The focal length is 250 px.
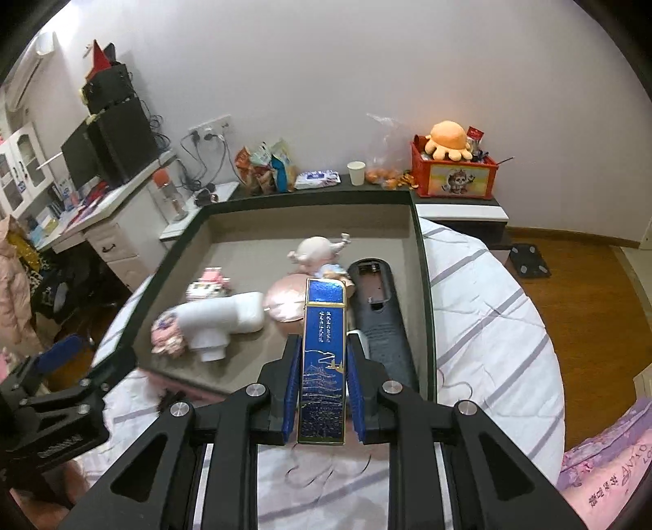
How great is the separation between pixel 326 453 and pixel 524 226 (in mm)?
1631

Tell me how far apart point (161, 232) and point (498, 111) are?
1645mm

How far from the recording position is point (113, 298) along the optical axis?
1384 millimetres

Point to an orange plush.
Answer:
[448,138]

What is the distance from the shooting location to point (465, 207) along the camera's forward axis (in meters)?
0.821

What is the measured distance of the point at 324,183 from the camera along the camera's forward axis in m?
1.016

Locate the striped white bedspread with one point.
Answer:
(489, 310)

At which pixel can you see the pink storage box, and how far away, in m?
(163,265), 0.257 m

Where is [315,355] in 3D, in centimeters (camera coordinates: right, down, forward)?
(-0.3, 3.3, 10.6)

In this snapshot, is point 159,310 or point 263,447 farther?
point 159,310

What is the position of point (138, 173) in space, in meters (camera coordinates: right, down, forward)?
(-0.831, -0.484, 0.846)

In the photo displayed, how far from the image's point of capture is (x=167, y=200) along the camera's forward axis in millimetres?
947

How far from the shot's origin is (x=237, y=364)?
218 mm

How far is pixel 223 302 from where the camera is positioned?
20.6cm

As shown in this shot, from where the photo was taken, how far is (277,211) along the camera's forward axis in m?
0.313

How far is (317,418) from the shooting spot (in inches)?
3.70

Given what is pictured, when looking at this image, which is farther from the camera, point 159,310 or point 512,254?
point 512,254

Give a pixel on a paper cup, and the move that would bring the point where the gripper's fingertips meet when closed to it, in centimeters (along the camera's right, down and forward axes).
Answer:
(357, 173), offset (14.8, -47.3, 83.9)

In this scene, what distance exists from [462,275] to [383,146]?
83.5 centimetres

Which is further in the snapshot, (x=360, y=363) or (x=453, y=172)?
(x=453, y=172)

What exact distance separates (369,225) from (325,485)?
275 millimetres

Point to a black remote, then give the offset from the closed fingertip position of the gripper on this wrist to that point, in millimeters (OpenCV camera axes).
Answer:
[379, 310], offset (50, -10, 85)
